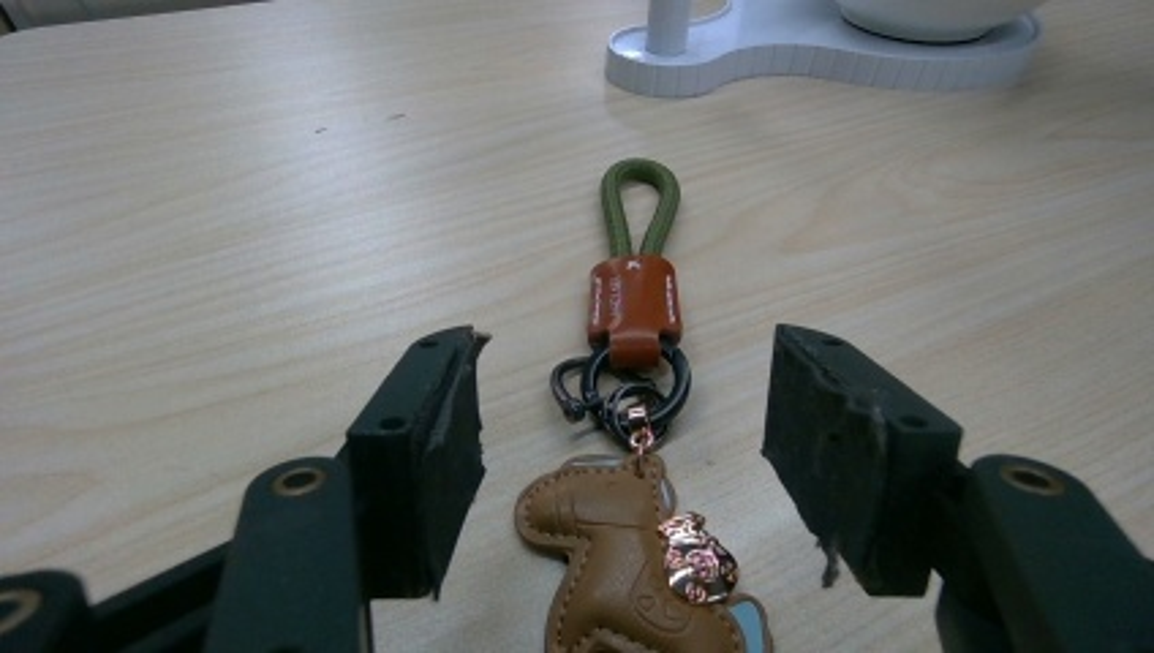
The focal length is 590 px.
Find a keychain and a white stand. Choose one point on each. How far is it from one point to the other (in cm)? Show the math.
Keychain: at (646, 599), depth ≈ 11.1 cm
White stand: at (766, 36), depth ≈ 29.5 cm
Gap across the image ≈ 21.4 cm
Depth gap = 29.5 - 11.1 = 18.4 cm
Total distance = sqrt(gap across the image^2 + depth gap^2) = sqrt(21.4^2 + 18.4^2) = 28.2 cm
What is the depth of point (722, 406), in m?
0.152
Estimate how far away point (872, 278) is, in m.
0.190
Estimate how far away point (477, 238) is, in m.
0.201
